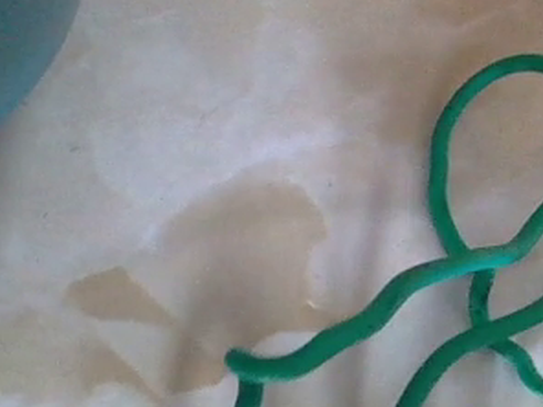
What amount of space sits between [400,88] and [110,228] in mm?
53

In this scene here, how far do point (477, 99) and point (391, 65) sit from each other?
0.052ft

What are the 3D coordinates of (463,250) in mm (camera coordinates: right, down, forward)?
(30, 8, 118)

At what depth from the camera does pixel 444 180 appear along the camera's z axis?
0.393ft

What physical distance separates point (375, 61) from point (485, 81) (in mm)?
19

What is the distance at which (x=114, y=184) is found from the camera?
0.105m

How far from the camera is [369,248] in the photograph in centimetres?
11.4

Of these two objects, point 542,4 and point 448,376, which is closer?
point 448,376

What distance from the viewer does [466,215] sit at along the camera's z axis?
4.75 inches

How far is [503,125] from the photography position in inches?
5.00

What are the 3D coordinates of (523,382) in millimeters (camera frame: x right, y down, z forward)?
(39, 28, 116)

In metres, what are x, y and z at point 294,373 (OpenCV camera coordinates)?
(0.003, 0.025, 0.105)

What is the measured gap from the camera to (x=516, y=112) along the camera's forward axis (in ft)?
0.421

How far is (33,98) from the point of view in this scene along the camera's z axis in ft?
0.344

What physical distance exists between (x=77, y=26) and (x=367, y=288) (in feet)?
0.196

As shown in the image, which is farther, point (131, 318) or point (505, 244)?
point (505, 244)

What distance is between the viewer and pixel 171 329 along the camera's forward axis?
10.2 cm

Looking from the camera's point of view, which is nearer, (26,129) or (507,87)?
(26,129)

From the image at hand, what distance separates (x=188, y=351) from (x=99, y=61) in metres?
0.046

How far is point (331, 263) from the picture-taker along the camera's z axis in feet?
0.366

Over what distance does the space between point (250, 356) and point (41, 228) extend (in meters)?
0.035
